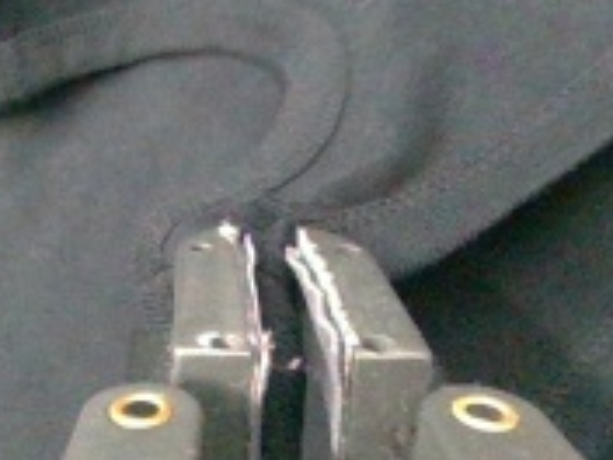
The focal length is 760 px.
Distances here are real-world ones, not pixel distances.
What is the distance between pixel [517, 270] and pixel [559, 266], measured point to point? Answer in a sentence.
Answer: The segment joining pixel [517, 270] and pixel [559, 266] has a length of 7 mm.
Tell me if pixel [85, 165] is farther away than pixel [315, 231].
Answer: yes
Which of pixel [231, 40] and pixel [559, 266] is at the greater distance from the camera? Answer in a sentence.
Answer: Of pixel [231, 40] and pixel [559, 266], the camera is farther from pixel [231, 40].
